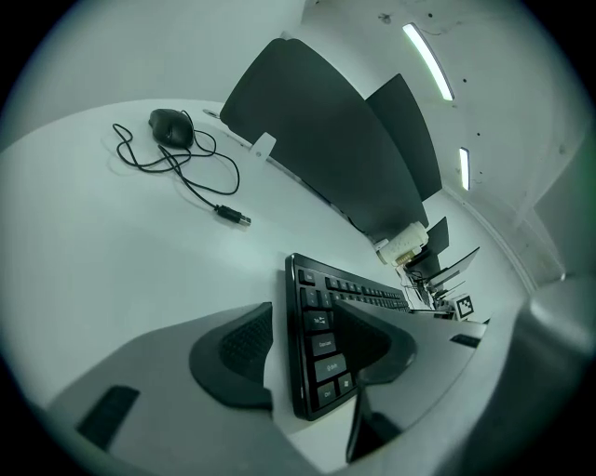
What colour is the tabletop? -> The tabletop is white.
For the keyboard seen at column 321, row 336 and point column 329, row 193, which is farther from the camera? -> Point column 329, row 193
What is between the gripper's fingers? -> A keyboard is between the gripper's fingers.
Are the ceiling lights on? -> Yes, they are on.
